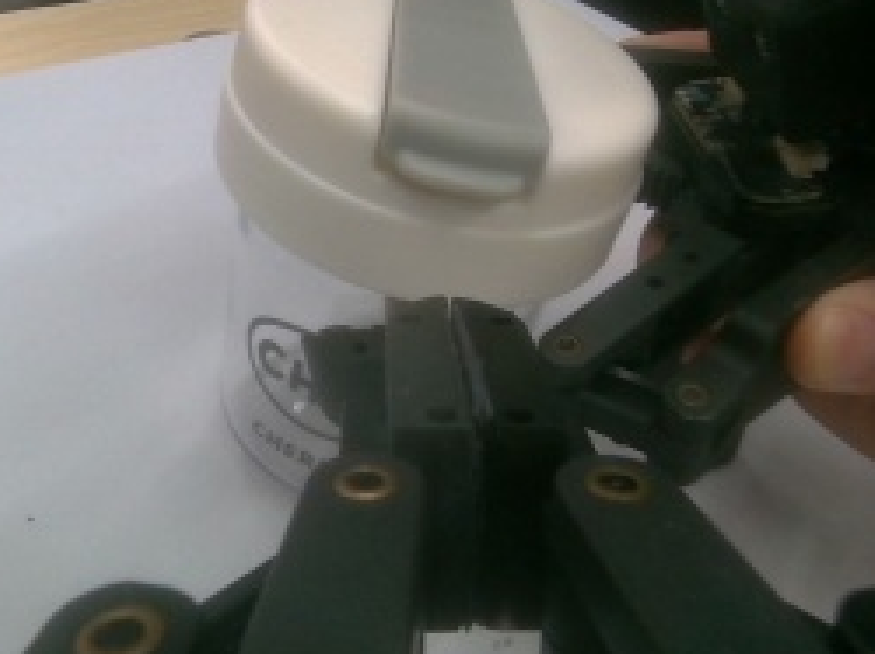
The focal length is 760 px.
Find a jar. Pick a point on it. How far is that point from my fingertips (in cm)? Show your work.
Where the fingertips would meet: pixel (439, 365), depth ~ 11.4 cm
Jar: pixel (439, 113), depth ~ 11.0 cm
Forward = object depth - fingertip depth = 11.0 - 11.4 = -0.4 cm
Right of the fingertips ~ 0.0 cm
Down from the fingertips ~ -3.7 cm
Distance = sqrt(forward**2 + right**2 + down**2) = sqrt((-0.4)**2 + 0.0**2 + (-3.7)**2) = 3.7 cm
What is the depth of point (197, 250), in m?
0.263
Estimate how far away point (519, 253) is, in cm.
12.3
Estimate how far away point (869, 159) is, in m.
0.135
